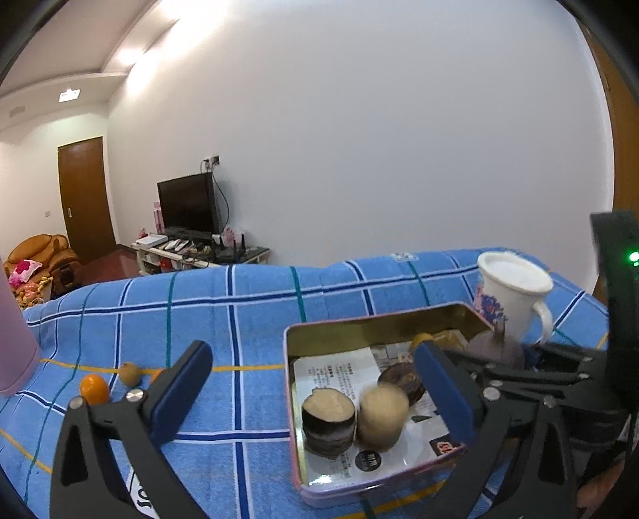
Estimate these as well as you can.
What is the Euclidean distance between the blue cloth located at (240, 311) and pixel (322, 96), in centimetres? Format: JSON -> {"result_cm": 126.7}
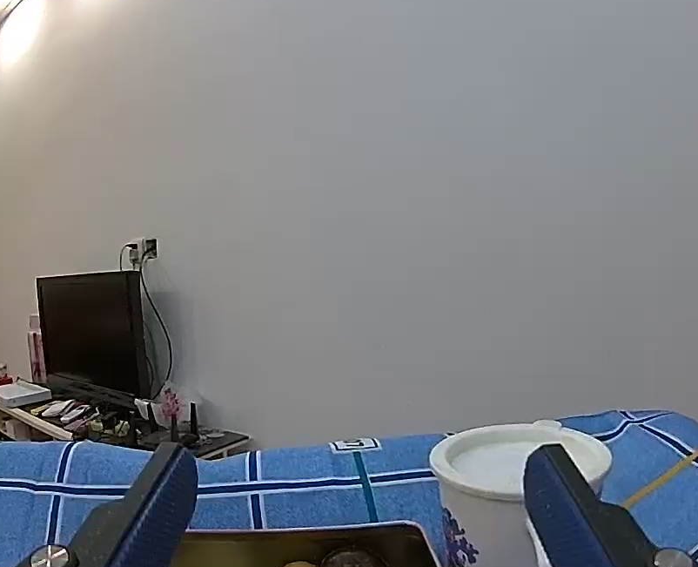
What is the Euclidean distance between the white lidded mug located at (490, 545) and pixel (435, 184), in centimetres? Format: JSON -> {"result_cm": 112.5}
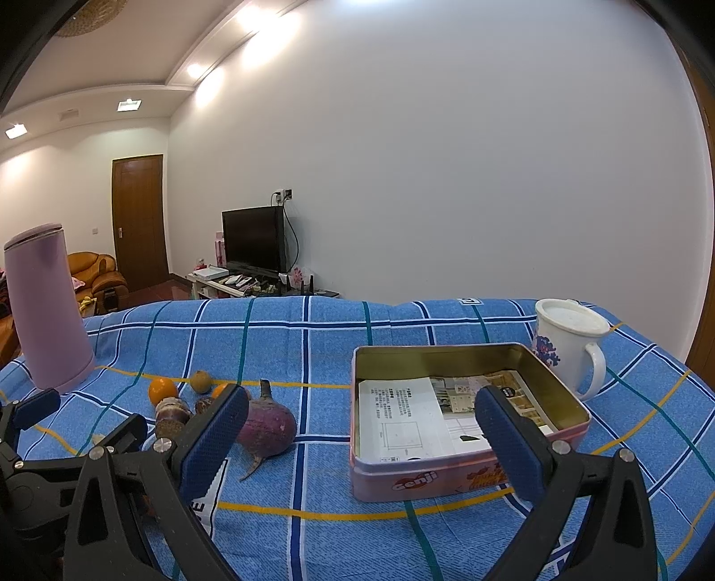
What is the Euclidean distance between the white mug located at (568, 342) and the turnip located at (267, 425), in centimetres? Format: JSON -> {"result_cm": 29.0}
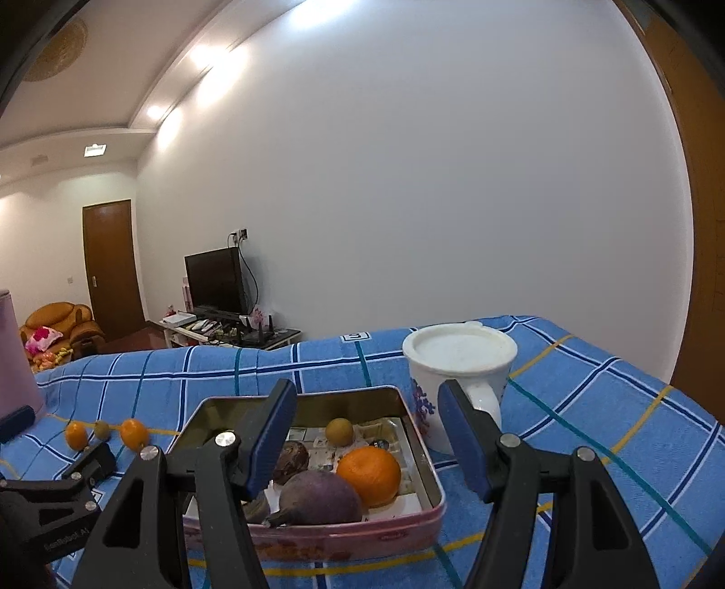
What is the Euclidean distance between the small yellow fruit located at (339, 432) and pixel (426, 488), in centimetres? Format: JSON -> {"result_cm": 9.7}
